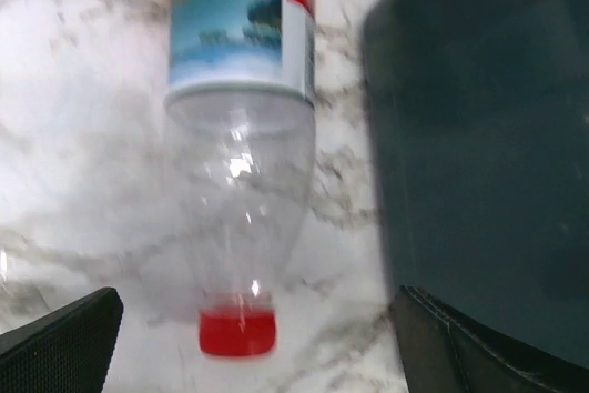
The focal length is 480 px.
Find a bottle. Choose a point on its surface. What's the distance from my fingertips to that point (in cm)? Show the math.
Where the fingertips would meet: pixel (255, 298), depth ≈ 14.9 cm
Bottle: pixel (241, 90), depth ≈ 17.7 cm
Forward = object depth − fingertip depth = 17.7 − 14.9 = 2.8 cm
Right of the fingertips ≈ -0.7 cm
Down from the fingertips ≈ -7.3 cm
Straight-line distance = √(forward² + right² + down²) = √(2.8² + (-0.7)² + (-7.3)²) = 7.8 cm
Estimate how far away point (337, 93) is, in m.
0.257
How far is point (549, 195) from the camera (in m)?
0.155
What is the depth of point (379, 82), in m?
0.246
